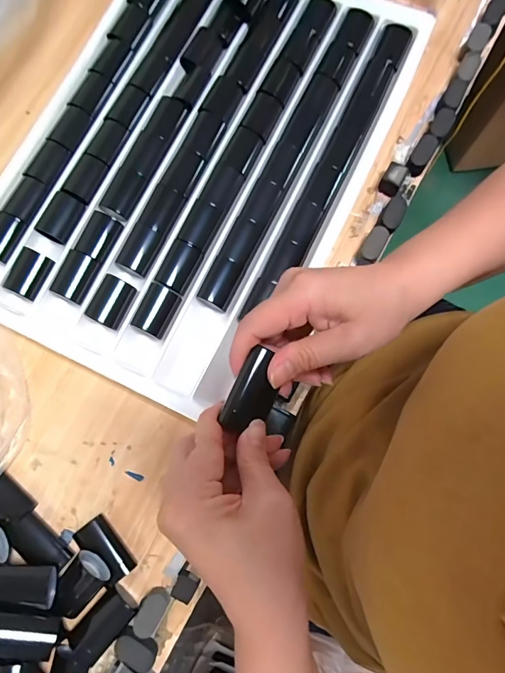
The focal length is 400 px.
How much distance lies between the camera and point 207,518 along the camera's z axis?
195mm

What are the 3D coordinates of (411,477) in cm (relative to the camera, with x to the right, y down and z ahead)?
(7.9, 7.2, 19.7)

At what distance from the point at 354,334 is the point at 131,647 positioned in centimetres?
31.7

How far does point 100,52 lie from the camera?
18.40 inches

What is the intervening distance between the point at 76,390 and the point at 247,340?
0.220m

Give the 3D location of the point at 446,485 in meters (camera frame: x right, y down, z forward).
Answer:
(0.089, 0.070, 0.182)

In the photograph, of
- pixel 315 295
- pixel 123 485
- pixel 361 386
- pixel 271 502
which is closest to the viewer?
pixel 271 502

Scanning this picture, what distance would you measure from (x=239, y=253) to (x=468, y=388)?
0.260 m

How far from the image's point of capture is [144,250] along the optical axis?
1.320ft

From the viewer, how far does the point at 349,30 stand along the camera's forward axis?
48.7 cm

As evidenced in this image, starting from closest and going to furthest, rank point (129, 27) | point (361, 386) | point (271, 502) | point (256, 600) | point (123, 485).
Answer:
point (256, 600) < point (271, 502) < point (361, 386) < point (123, 485) < point (129, 27)

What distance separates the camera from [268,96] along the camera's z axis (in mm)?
451

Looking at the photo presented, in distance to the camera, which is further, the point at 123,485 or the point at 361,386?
the point at 123,485

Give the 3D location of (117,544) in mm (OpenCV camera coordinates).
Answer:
(-124, 191, 336)

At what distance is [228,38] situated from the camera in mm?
483

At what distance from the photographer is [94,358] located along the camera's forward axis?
1.217 feet

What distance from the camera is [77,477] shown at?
358mm

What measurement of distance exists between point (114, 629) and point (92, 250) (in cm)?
35.0

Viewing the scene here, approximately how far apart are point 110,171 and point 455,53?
0.407m

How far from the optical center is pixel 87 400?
1.249 feet

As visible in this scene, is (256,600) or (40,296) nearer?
(256,600)

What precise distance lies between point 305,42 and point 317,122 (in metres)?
0.102
